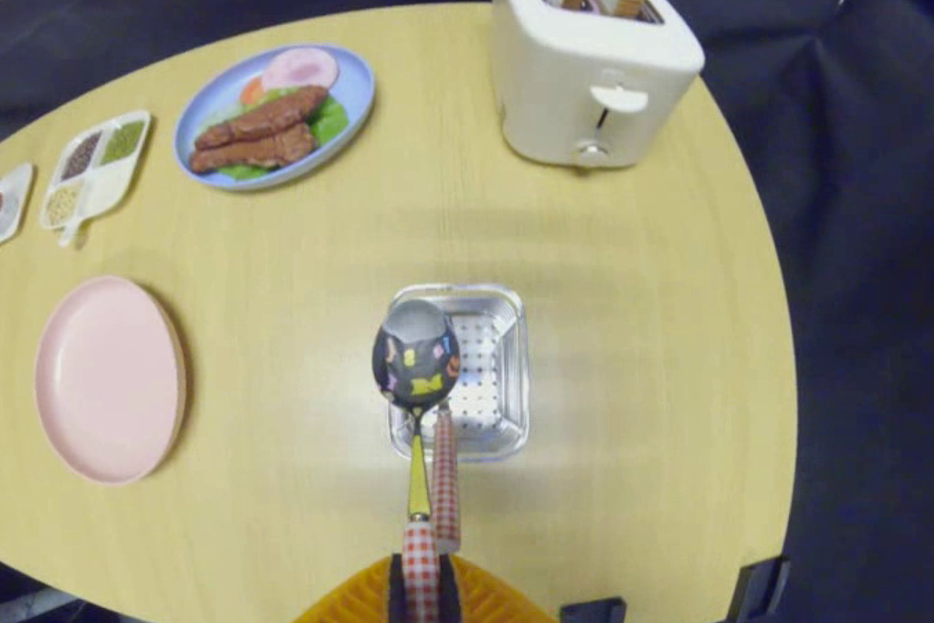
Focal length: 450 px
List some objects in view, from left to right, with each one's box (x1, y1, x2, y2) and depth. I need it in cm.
pink plate: [35, 276, 185, 485]; 34.1 cm
blue plate: [174, 44, 376, 192]; 33.9 cm
brown cooked meat: [188, 122, 316, 174]; 31.5 cm
brown cooked meat: [195, 86, 327, 149]; 31.6 cm
silver metal tray: [388, 285, 529, 463]; 31.1 cm

